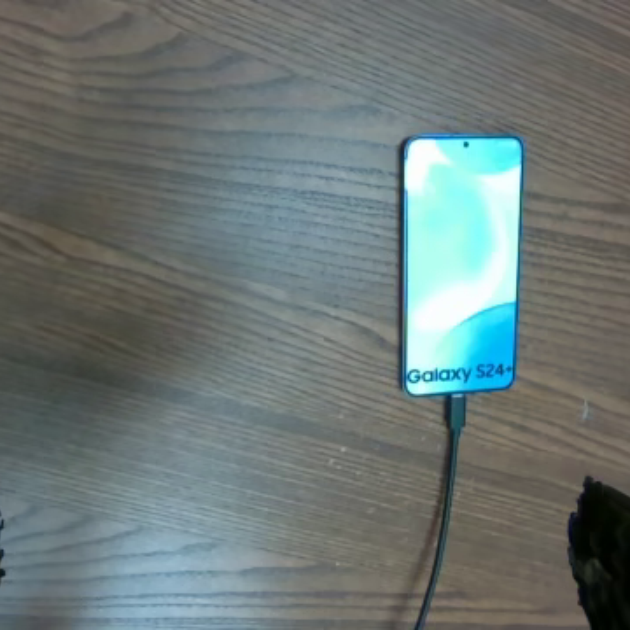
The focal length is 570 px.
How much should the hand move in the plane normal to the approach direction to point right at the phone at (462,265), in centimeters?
It's 11.8 cm to the right and 5.2 cm down in the gripper's frame.
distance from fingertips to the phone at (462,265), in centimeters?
Distance from the fingertips to the phone at (462,265): 28.4 cm.
